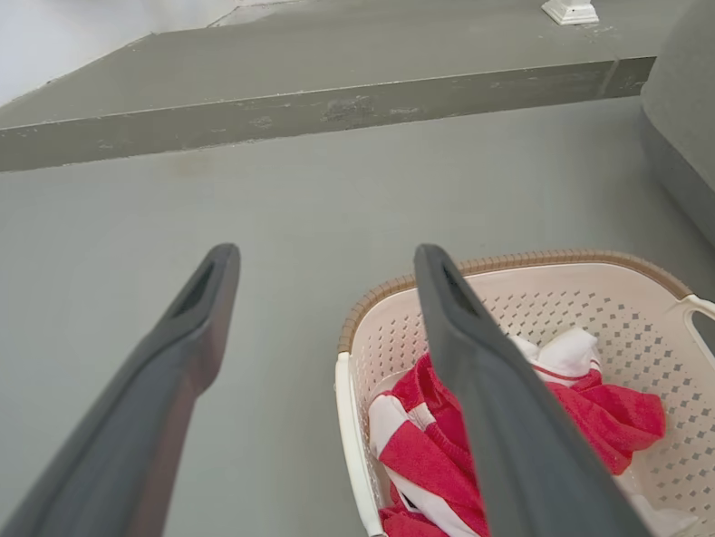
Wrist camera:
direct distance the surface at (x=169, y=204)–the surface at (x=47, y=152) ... 21.8 centimeters
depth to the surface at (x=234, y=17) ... 77.9 centimeters
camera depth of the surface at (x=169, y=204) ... 58.6 centimeters
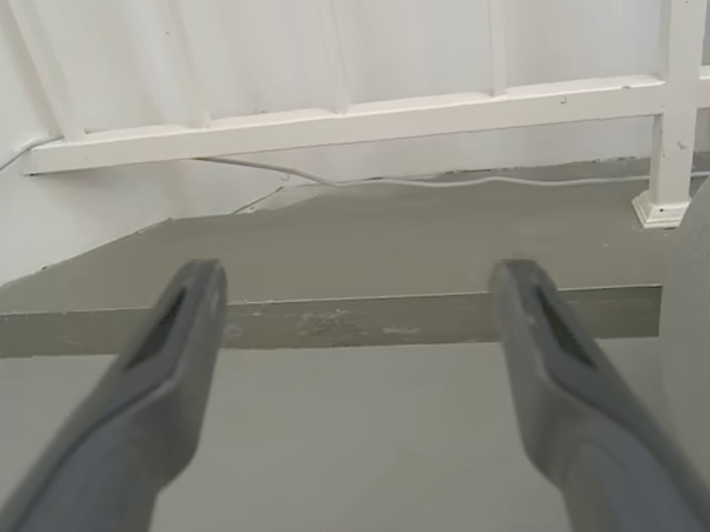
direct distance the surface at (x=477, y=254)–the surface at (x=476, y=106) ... 18.4 centimeters
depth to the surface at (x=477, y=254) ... 85.5 centimeters
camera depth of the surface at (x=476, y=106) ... 79.4 centimeters
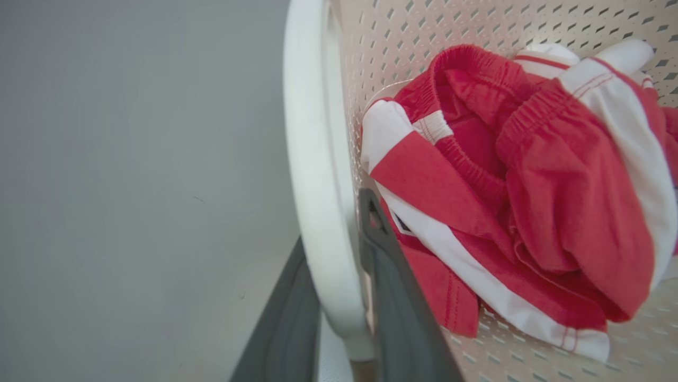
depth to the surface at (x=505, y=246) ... 14.6 centimeters
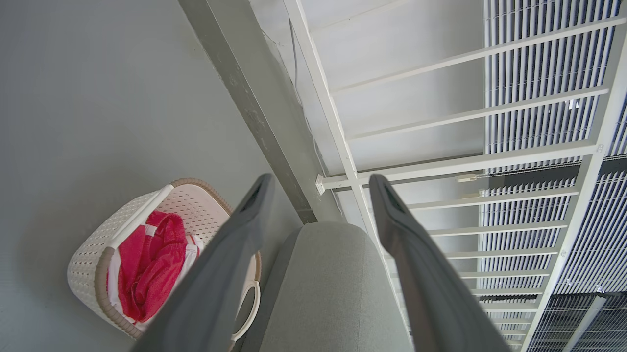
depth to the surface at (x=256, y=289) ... 47.9 centimeters
